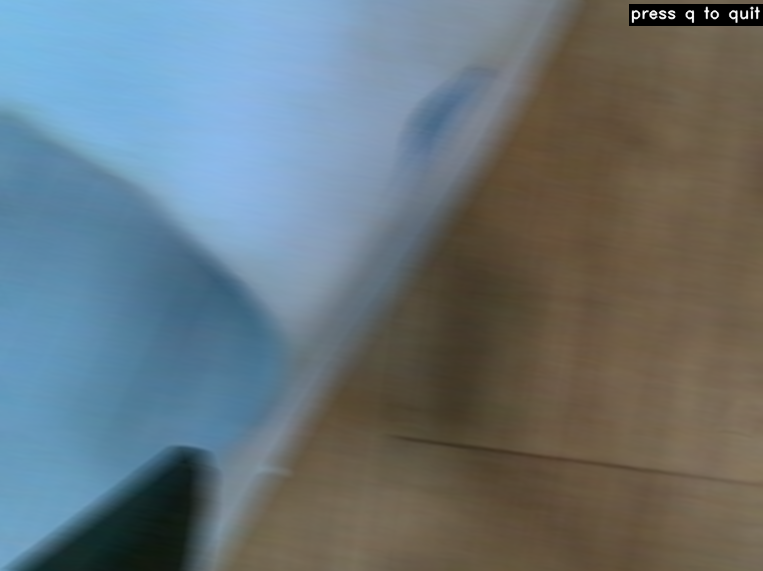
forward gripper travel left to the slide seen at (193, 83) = 29 mm
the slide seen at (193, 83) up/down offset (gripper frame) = up 44 mm
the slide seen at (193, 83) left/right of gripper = left
